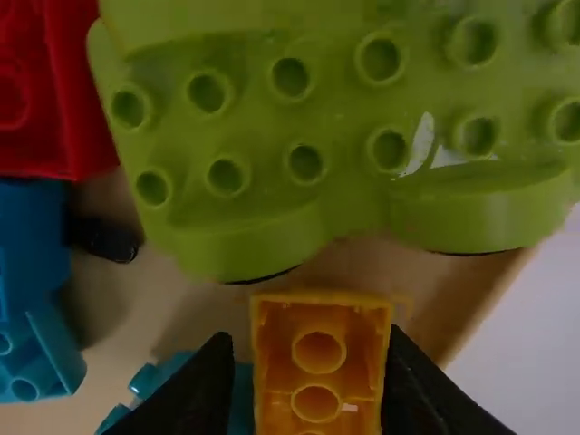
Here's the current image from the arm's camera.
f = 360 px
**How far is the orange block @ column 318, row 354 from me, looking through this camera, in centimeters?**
It's about 9 centimeters away.

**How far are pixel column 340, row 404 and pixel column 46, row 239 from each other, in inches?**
I'd say 3 inches.

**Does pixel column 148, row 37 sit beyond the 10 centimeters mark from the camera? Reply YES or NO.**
NO

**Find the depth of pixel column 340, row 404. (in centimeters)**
Its depth is about 8 centimeters.

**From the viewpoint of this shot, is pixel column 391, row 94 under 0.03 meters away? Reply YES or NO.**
NO

